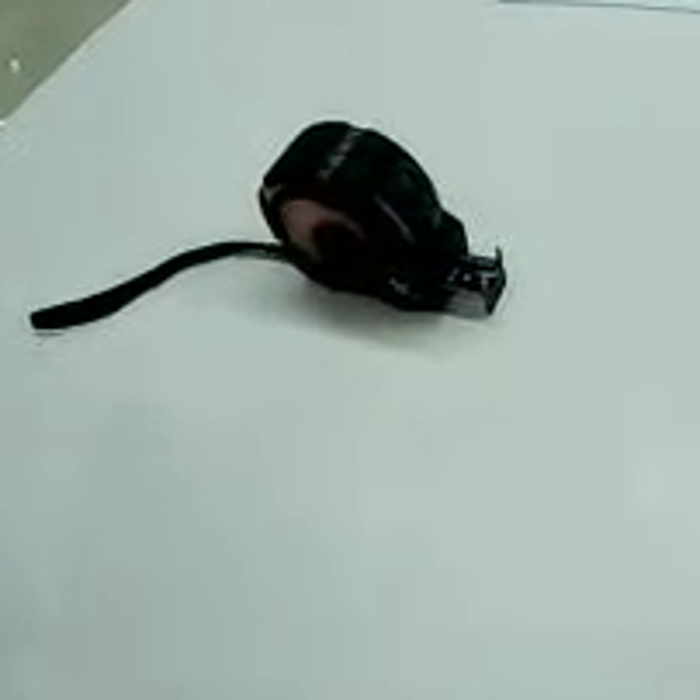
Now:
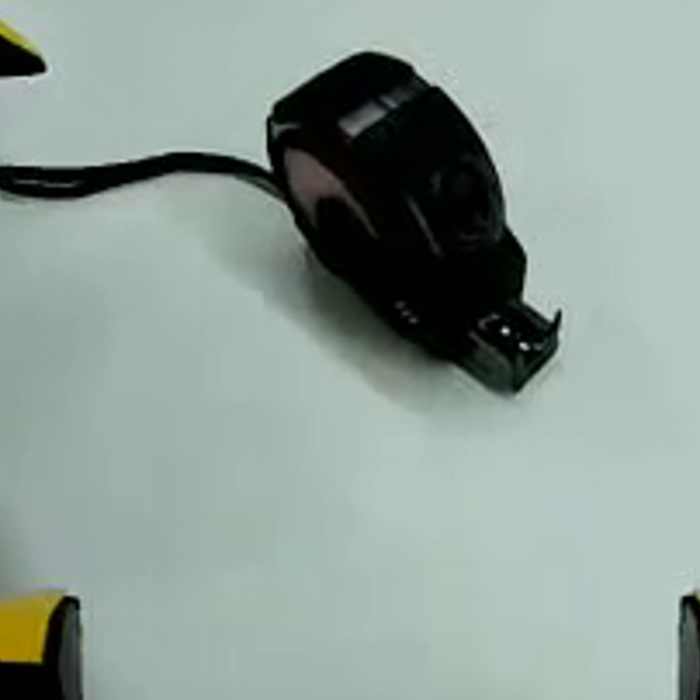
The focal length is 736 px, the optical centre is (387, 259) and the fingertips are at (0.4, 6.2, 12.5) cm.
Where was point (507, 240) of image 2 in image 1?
[446, 216]
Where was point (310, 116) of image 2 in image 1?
[291, 177]
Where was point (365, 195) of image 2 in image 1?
[351, 210]
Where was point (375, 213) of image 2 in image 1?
[361, 220]
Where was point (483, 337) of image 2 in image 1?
[455, 286]
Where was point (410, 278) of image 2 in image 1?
[395, 261]
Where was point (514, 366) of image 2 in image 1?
[484, 296]
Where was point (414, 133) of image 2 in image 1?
[367, 158]
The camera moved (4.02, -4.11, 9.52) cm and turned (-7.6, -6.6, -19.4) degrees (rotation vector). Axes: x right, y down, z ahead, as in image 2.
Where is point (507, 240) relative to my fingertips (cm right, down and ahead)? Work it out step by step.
Same point in image 1: (446, 216)
Lens distortion: small
Corrected for the turn = (446, 216) rotated by (7.6, 6.6, 19.4) degrees = (561, 154)
Parallax in y = 154 - 240 = -86 px
Pixels from centre = 154 - 259 = -105 px
Depth = (focal length * move down - pixels from centre * move ahead) / parallax = (736 * (-4.11) - (-105) * 9.52) / (-86) = (-3024.96 - (-999.6)) / (-86) = -2025.36 / (-86) = 23.6 cm
Right of the camera = (x - centre x) * depth / focal length = (507 - 387) * 23.6 / 736 = 3.8 cm
Down from the camera = (y - centre y) * depth / focal length = (240 - 259) * 23.6 / 736 = -0.6 cm
Offset = (right, down, depth) - fingertips = (3.8, -0.6, 23.6) - (0.4, 6.2, 12.5) = (3.4, -6.8, 11.1) cm
Between the fingers? no
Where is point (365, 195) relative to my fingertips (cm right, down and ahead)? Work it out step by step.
Same point in image 1: (351, 210)
Lens distortion: small
Corrected for the turn = (351, 210) rotated by (7.6, 6.6, 19.4) degrees = (470, 117)
Parallax in x = 470 - 365 = 105 px
Pixels from centre = 470 - 387 = 83 px
Depth = (focal length * move right - pixels from centre * move ahead) / parallax = (736 * 4.02 - 83 * 9.52) / 105 = (2958.72 - 790.16) / 105 = 2168.56 / 105 = 20.7 cm
Right of the camera = (x - centre x) * depth / focal length = (365 - 387) * 20.7 / 736 = -0.6 cm
Down from the camera = (y - centre y) * depth / focal length = (195 - 259) * 20.7 / 736 = -1.8 cm
Offset = (right, down, depth) - fingertips = (-0.6, -1.8, 20.7) - (0.4, 6.2, 12.5) = (-1.0, -8.0, 8.2) cm
Between the fingers? no
